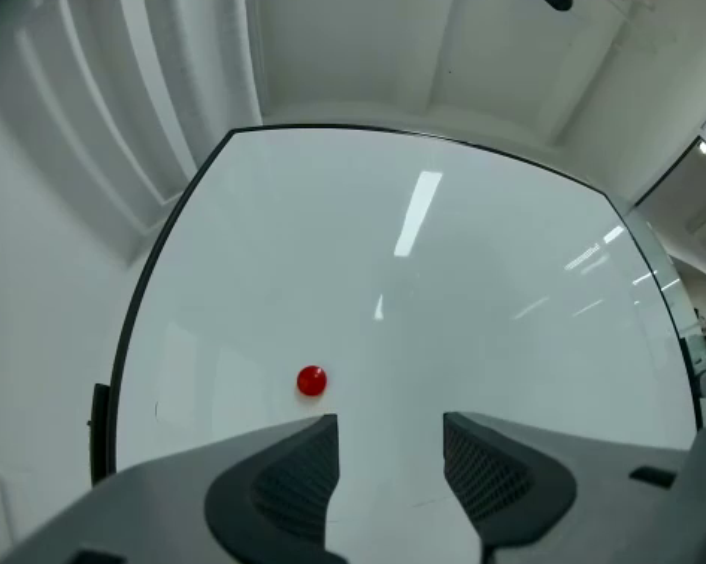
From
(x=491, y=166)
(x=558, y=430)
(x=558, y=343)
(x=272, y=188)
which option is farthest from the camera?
(x=491, y=166)

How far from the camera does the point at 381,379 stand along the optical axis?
22.2cm

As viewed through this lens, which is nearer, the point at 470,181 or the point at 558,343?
the point at 558,343

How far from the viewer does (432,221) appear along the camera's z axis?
1.111 feet

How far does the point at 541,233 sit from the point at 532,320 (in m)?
0.21

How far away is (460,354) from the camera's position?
0.766 feet

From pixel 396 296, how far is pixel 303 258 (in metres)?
0.13

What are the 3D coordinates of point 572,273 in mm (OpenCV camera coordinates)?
(396, -27, 298)

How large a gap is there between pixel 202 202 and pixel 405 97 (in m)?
2.06

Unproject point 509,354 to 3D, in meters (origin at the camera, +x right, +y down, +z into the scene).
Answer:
(0.195, 0.089, 0.231)

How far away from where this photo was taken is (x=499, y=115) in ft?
5.79

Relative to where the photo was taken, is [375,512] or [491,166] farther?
[491,166]

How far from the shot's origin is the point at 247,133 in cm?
49.4

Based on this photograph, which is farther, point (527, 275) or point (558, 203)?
point (558, 203)

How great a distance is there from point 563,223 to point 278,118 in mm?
2077

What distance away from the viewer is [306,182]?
0.38 m

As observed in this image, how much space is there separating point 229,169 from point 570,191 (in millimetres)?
858

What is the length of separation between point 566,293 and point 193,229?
62.1 centimetres

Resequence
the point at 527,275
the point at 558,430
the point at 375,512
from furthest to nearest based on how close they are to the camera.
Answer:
the point at 527,275 > the point at 558,430 > the point at 375,512

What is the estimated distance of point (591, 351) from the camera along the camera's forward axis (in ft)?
0.74

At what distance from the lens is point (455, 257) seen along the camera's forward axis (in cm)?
30.4

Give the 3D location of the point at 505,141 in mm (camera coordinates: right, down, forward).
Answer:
(1438, -1467, 1770)

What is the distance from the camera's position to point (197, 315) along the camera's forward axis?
0.860ft
